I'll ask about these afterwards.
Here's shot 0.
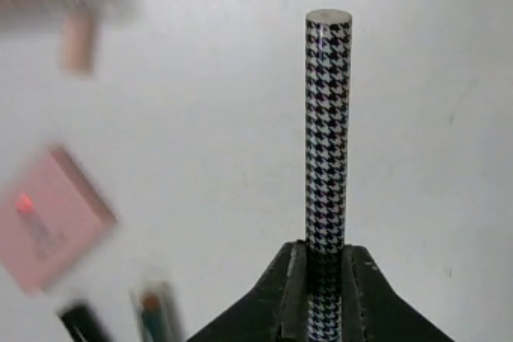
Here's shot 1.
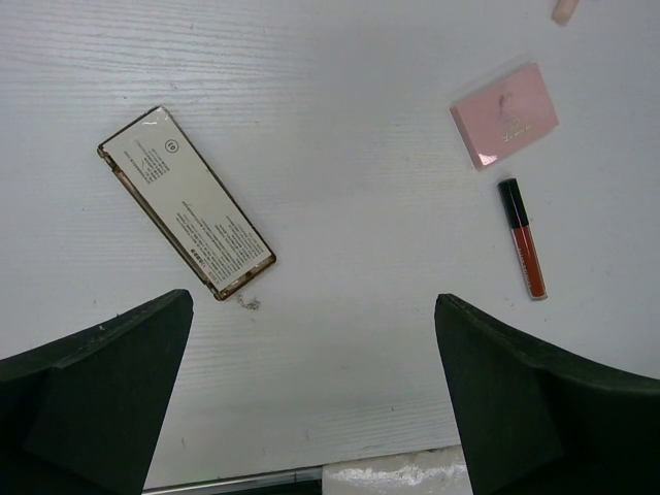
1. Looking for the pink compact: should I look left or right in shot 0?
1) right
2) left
2) left
